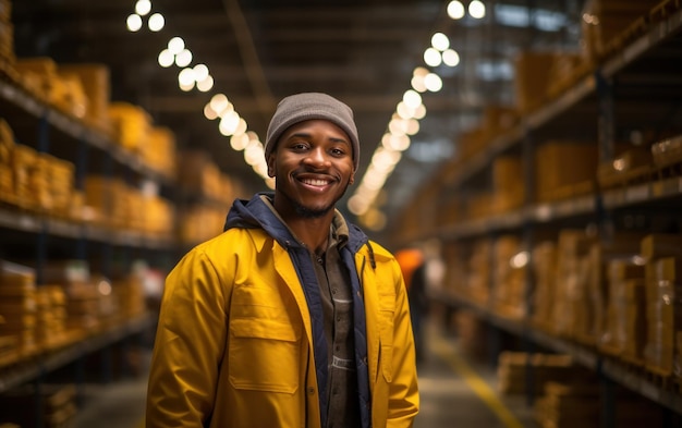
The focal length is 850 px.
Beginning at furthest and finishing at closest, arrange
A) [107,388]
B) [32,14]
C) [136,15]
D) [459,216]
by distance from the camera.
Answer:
[459,216]
[32,14]
[107,388]
[136,15]

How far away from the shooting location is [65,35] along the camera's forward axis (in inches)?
580

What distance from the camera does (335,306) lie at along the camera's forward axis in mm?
3086

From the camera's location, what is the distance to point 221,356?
9.77ft

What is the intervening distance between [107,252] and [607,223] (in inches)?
260

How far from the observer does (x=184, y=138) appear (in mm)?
22875

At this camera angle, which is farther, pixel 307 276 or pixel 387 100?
pixel 387 100

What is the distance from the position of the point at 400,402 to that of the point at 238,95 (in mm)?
18295

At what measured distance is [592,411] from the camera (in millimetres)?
7547

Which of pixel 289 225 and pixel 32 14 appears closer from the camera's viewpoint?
pixel 289 225

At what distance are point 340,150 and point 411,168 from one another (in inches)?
1291

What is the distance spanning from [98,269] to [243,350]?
8.64 m

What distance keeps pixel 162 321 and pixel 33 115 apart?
5.02 metres

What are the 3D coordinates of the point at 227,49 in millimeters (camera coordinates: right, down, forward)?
(-2345, -3388, 17406)

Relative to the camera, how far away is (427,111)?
1956 cm

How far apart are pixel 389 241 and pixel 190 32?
1592 inches

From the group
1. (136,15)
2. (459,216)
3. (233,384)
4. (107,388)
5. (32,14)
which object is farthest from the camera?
(459,216)

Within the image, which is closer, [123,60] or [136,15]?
[136,15]

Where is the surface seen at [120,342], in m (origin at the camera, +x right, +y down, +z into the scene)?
(-3.16, 1.84, 12.10)

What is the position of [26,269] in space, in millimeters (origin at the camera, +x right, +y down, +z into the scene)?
(-2840, 502, 7637)

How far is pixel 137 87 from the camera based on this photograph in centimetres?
1703

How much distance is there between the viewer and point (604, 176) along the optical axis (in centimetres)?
659

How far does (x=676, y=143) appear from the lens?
16.2 ft
